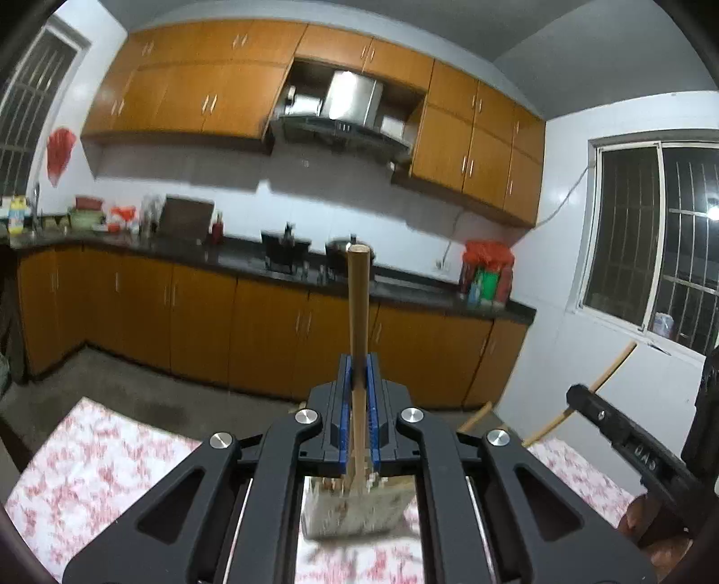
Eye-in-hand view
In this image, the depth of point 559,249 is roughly 1.58 metres.
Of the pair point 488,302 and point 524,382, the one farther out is point 488,302.
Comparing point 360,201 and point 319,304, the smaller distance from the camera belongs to point 319,304.
